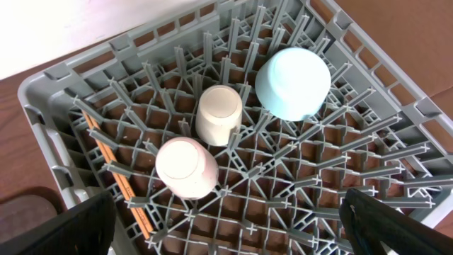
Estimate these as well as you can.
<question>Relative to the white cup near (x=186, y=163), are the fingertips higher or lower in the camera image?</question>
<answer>The fingertips are lower in the camera image.</answer>
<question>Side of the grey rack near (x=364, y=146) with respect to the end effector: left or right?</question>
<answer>Right for the grey rack near (x=364, y=146).</answer>
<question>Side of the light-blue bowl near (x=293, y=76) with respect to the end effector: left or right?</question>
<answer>Right for the light-blue bowl near (x=293, y=76).</answer>
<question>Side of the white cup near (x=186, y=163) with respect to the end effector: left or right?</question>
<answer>Left for the white cup near (x=186, y=163).</answer>
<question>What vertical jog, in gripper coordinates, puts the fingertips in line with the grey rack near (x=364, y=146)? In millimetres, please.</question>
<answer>In the tool frame, the vertical correction needed to align with the grey rack near (x=364, y=146) is 122 millimetres down.</answer>
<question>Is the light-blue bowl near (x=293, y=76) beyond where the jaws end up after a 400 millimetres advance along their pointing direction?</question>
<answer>Nope.</answer>
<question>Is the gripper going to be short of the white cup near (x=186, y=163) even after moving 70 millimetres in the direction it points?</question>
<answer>Yep.</answer>
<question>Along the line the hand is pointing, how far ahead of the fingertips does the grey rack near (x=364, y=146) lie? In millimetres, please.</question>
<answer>272 millimetres forward.</answer>
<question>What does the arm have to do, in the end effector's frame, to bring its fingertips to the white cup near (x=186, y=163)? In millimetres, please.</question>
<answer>It's 43 millimetres left, 71 millimetres down and 140 millimetres forward.</answer>
